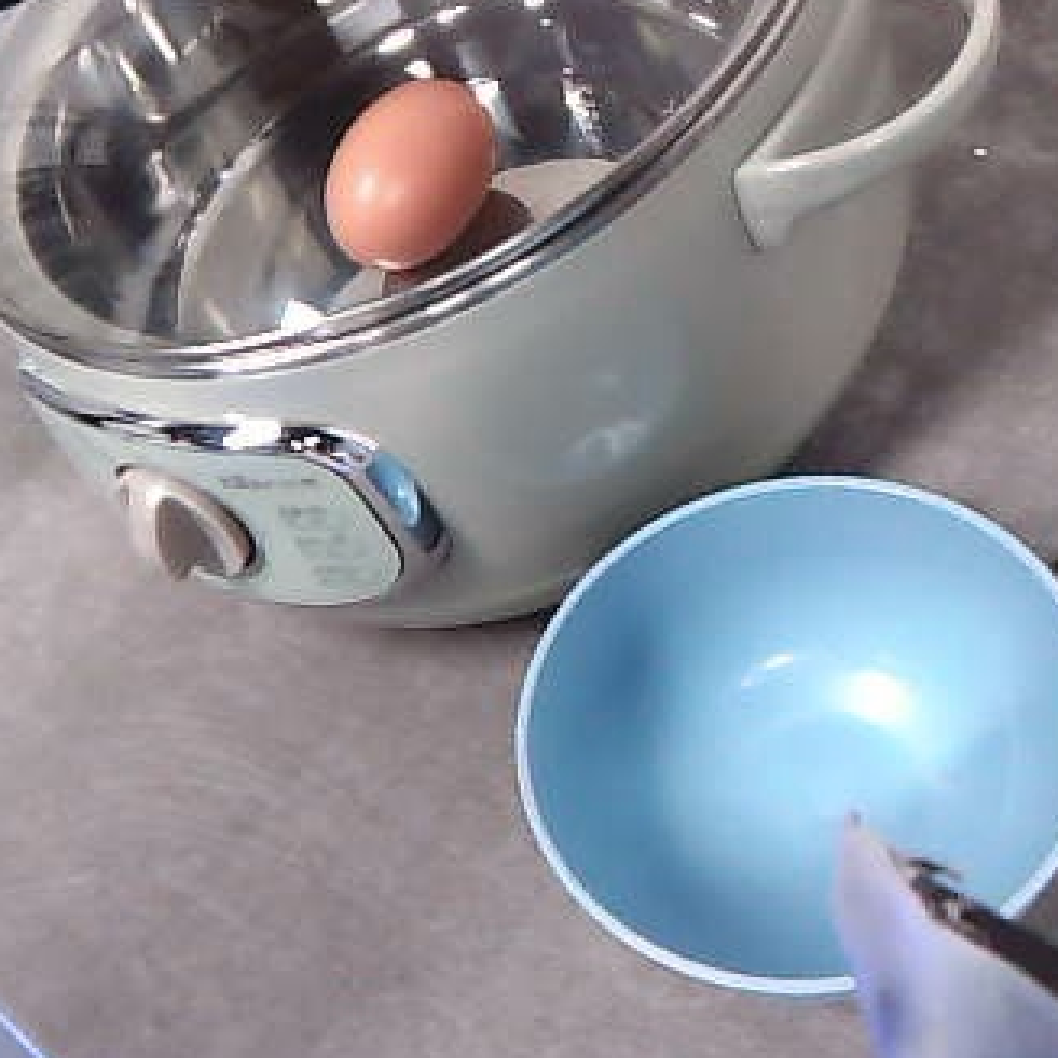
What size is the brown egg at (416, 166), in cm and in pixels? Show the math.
Real span: about 5.5 cm
Endpoints: (344, 251), (474, 98)
Span in pixels = sqrt((474 - 344)^2 + (251 - 98)^2) = 201 px
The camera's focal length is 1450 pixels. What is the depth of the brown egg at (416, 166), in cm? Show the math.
Depth = focal length * real span / span in pixels = 1450 * 5.5 / 201 = 39.7 cm
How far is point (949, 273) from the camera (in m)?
0.421
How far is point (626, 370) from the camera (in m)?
0.328
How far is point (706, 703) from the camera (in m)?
0.368
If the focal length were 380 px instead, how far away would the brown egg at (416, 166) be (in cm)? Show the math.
Depth = focal length * real span / span in pixels = 380 * 5.5 / 201 = 10.4 cm
